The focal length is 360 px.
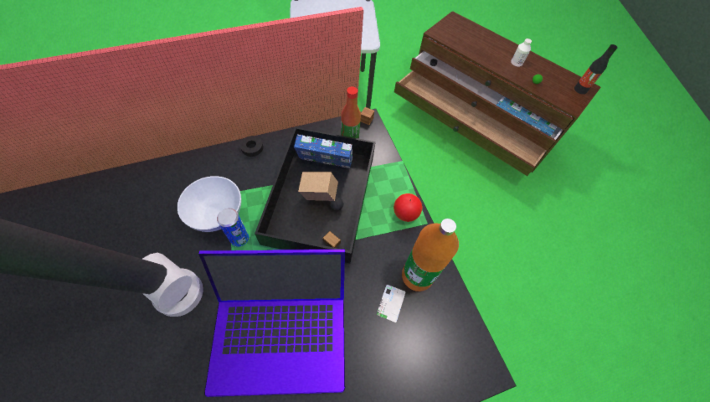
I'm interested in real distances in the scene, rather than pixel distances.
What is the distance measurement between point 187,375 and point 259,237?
0.360 meters

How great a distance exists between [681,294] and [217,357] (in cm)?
199.0

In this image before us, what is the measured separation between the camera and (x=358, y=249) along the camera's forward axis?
3.305 ft

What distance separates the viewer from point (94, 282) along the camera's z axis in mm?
613

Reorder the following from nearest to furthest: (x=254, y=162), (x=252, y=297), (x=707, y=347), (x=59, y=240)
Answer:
(x=59, y=240) → (x=252, y=297) → (x=254, y=162) → (x=707, y=347)

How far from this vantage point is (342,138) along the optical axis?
1.119 meters

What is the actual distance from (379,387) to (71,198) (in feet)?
3.354

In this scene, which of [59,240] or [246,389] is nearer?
[59,240]

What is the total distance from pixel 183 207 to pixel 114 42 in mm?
2016

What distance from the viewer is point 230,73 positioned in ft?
3.957

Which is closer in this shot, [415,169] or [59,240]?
[59,240]

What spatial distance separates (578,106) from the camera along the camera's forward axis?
1.610 metres

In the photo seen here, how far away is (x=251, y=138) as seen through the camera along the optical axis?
1.166 m

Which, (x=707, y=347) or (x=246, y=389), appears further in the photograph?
(x=707, y=347)

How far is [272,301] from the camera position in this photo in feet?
2.992

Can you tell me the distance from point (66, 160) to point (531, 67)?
2.016 meters

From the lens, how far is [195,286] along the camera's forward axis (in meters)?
0.900

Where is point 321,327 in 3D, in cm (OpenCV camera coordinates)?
(-8.5, 31.4, 88.6)

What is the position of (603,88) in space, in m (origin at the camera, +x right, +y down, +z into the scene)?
(1.618, -0.734, 2.315)

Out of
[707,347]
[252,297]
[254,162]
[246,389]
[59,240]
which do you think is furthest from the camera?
[707,347]

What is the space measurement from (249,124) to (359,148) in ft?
1.773

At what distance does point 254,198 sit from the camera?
107.3cm

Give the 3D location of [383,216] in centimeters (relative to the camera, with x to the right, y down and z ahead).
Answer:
(8.6, 4.6, 106.3)
